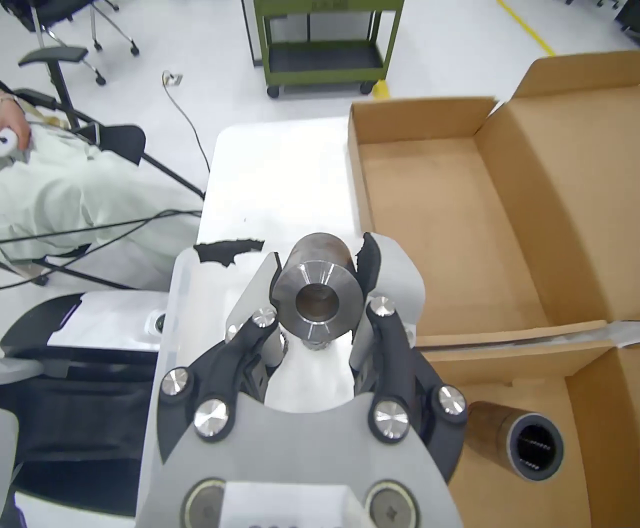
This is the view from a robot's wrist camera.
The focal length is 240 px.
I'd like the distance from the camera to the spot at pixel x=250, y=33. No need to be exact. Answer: Maybe 1.28 meters.
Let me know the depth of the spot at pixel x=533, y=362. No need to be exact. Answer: The camera is 0.20 meters from the spot at pixel x=533, y=362.
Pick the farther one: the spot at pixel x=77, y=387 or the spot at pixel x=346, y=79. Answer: The spot at pixel x=346, y=79 is further away.
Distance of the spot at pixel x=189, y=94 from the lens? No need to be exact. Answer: 1.35 meters from the camera.
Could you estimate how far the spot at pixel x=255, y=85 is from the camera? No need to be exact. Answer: 1.35 meters from the camera.
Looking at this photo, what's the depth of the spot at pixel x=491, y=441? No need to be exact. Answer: Roughly 0.18 meters.
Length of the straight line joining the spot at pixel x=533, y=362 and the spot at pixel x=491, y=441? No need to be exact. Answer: Looks like 0.08 meters.
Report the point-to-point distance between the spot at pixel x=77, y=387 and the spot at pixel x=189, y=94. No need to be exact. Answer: 1.52 meters
